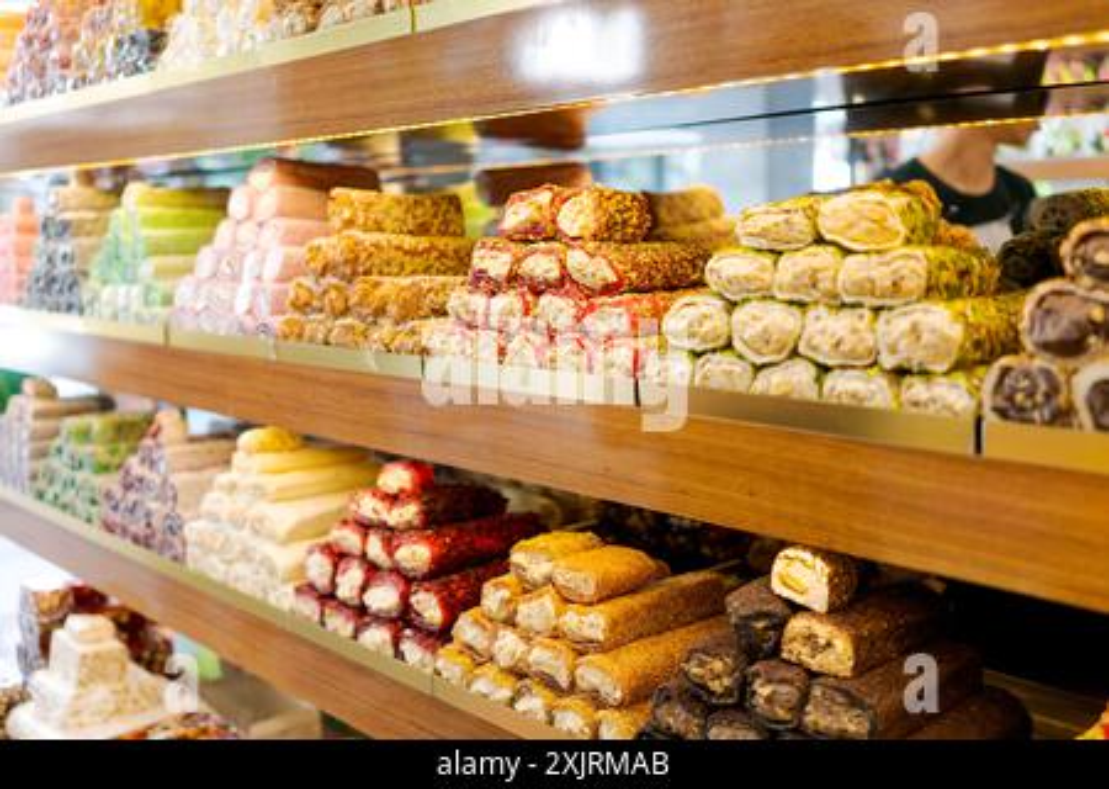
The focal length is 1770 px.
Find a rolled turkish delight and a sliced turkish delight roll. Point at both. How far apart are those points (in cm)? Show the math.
Rolled turkish delight: at (888, 696), depth ≈ 109.3 cm
Sliced turkish delight roll: at (809, 274), depth ≈ 107.6 cm
Gap in the image plane ≈ 26.4 cm
Depth gap = 109.3 - 107.6 = 1.7 cm
Straight-line distance = √(gap in the image plane² + depth gap²) = √(26.4² + 1.7²) = 26.5 cm
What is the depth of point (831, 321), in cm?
107.0
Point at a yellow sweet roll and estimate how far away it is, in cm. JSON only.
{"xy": [644, 612], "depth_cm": 127.0}
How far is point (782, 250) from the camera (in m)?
1.097
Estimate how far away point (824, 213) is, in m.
1.076
